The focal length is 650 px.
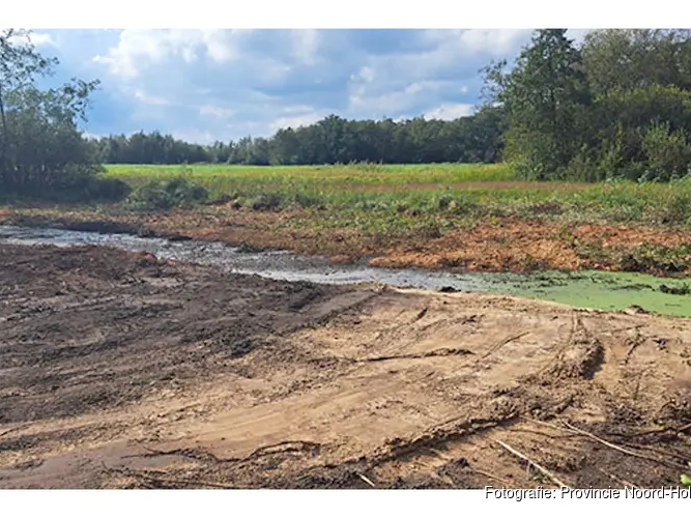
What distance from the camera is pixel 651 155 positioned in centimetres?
2230

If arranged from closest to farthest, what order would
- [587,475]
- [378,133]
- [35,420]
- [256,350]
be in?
1. [587,475]
2. [35,420]
3. [256,350]
4. [378,133]

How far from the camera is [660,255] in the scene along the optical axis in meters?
10.6

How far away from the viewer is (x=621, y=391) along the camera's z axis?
488 centimetres

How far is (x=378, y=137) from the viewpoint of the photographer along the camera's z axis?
49.1 metres

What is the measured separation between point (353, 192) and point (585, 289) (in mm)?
13678

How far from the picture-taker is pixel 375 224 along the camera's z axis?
628 inches

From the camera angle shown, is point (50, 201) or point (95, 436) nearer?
point (95, 436)

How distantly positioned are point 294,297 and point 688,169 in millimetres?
18046

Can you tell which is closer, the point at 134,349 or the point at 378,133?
the point at 134,349

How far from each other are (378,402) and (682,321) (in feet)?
12.9

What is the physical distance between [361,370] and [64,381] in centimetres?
237

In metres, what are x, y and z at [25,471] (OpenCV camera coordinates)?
(-1.84, 1.23, 3.76)

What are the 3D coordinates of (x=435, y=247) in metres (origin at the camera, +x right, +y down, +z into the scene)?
(1.74, -0.23, 12.56)

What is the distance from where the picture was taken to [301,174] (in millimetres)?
34009

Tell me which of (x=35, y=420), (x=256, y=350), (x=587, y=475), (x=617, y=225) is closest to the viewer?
(x=587, y=475)

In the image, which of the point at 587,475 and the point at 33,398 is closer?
the point at 587,475

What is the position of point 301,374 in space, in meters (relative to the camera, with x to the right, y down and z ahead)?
(-0.35, 0.93, 5.25)

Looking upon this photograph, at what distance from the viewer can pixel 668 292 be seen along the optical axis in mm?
8546

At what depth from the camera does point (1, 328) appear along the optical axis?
6.67m

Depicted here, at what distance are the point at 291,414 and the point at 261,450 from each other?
1.72 feet

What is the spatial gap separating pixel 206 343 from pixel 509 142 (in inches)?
908

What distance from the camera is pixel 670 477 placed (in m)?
3.66
